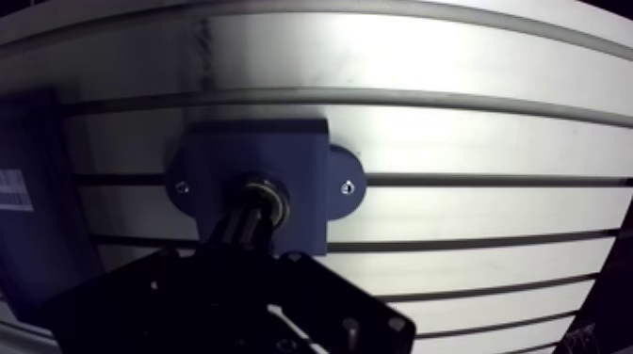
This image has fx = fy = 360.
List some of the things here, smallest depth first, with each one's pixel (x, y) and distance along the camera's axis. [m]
1. metal screw: [397, 324]; 0.094 m
2. metal ring: [281, 211]; 0.183 m
3. blue mounting block: [321, 182]; 0.185 m
4. metal screw: [182, 187]; 0.205 m
5. metal screw: [348, 187]; 0.206 m

